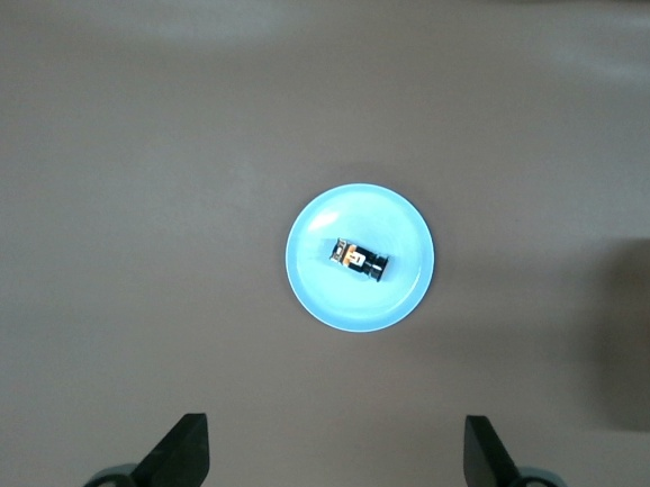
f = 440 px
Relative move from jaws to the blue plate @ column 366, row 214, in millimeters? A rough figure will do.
Shift 13 millimeters to the right, 104 millimeters up and 401 millimeters forward.
